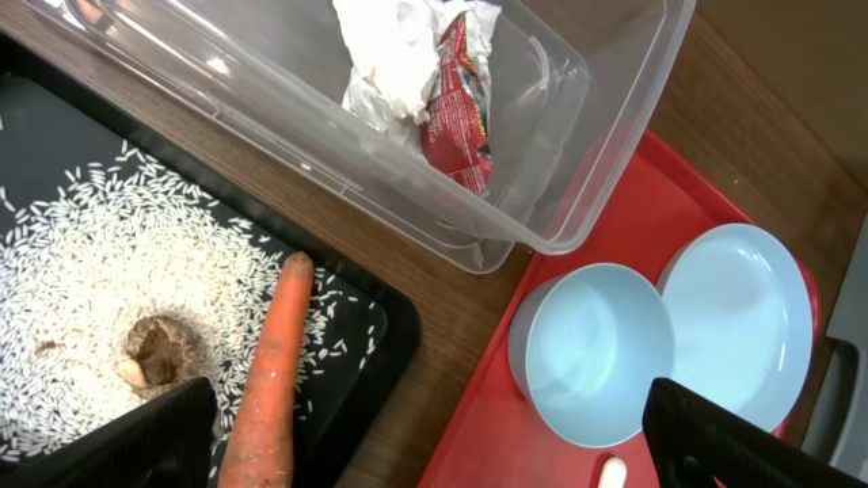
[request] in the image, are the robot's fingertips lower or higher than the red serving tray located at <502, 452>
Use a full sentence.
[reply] The robot's fingertips are higher in the image.
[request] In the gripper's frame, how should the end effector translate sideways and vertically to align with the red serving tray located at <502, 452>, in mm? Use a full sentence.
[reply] To center the red serving tray located at <502, 452> on the tool axis, the gripper moves 48 millimeters to the right and 196 millimeters down.
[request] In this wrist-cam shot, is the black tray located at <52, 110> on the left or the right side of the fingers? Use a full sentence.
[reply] Measured against the claw, the black tray located at <52, 110> lies left.
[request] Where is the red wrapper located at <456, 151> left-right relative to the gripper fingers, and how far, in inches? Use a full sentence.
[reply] Relative to the jaws, the side-to-side position of the red wrapper located at <456, 151> is 0.5 inches to the right.
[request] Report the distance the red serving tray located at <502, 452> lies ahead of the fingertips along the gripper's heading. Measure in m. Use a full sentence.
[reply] Ignoring sideways offset, the red serving tray located at <502, 452> is ahead of the fingertips along the approach axis by 0.143 meters.
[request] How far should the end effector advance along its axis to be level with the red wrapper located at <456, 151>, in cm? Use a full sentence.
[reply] Moving straight along its axis, the tool tip reaches the level of the red wrapper located at <456, 151> after 18.0 centimeters.
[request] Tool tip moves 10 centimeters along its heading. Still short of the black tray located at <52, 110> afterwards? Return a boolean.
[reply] true
